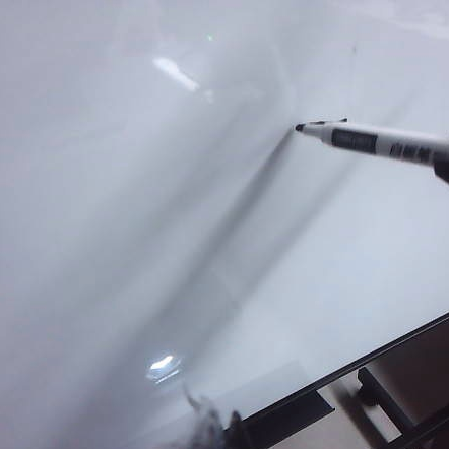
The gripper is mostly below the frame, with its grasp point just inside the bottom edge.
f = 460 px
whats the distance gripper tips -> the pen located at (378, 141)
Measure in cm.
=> 18.9 centimetres
